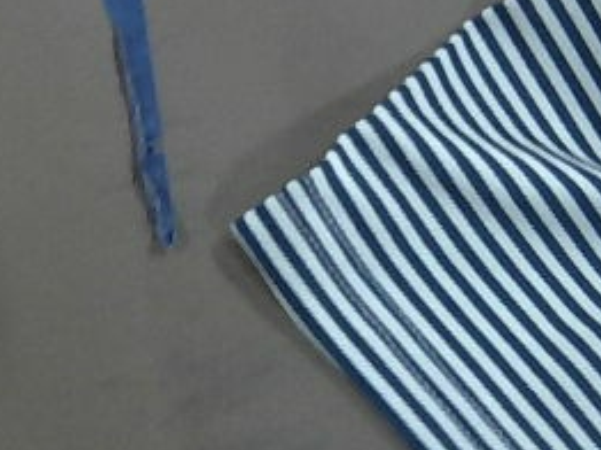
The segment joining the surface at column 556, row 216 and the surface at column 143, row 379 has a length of 0.112 metres.
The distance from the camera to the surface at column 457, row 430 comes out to 0.275 metres.
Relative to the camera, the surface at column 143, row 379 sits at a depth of 0.257 metres.
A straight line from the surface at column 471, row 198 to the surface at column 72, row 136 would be 0.101 metres long.
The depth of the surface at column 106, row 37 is 0.259 metres.
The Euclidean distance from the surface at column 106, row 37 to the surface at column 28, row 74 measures 0.021 metres.
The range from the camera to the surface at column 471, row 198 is 0.274 metres.
